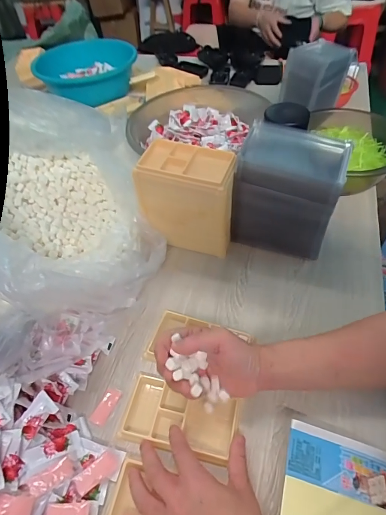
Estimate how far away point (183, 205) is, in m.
0.48
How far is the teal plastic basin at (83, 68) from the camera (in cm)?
97.5
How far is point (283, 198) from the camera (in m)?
0.46
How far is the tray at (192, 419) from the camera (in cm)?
39.6
